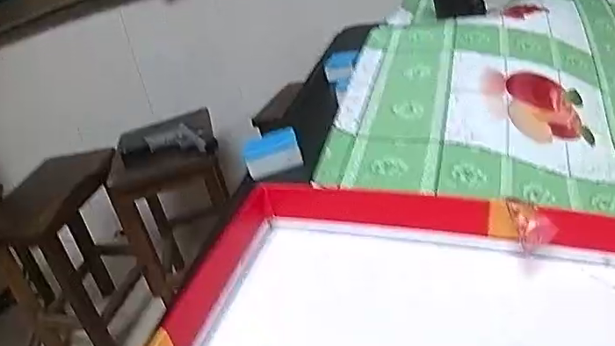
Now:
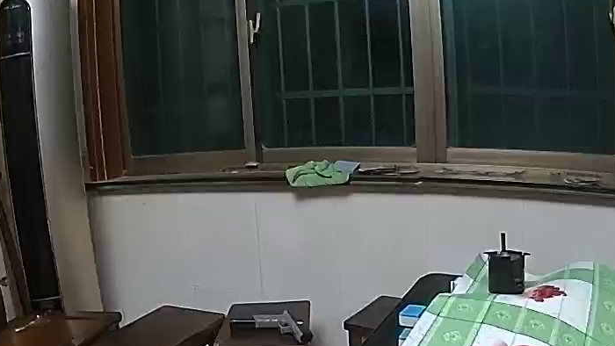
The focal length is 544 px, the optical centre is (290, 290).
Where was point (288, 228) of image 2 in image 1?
[165, 34]
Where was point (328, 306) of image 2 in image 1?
[229, 110]
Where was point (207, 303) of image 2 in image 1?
[94, 141]
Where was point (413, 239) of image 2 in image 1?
[310, 10]
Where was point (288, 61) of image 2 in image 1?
out of view
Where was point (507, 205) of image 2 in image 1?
out of view
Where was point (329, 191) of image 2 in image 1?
out of view
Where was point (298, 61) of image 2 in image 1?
out of view
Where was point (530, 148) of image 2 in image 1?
out of view
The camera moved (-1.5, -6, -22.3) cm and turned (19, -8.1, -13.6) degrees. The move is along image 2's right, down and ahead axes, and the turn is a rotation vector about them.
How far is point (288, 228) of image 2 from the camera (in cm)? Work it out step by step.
Match in image 1: (165, 34)
Lens distortion: too large to triangulate
Depth ≈ 176.6 cm
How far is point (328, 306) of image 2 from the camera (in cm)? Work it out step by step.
Match in image 1: (229, 110)
Lens distortion: too large to triangulate
Depth ≈ 178.7 cm
